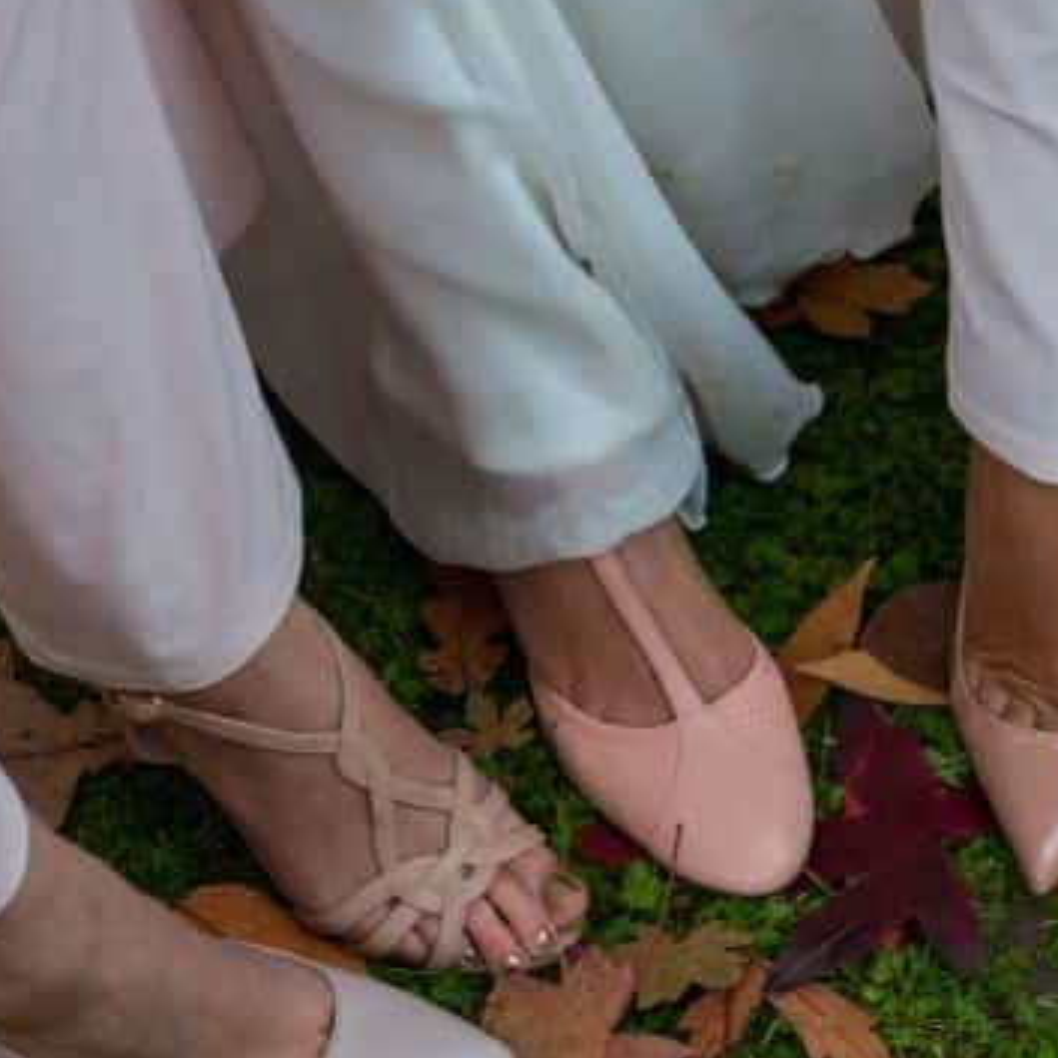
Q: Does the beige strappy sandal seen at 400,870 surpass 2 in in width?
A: Yes
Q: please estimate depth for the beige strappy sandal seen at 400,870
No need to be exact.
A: 1.17 m
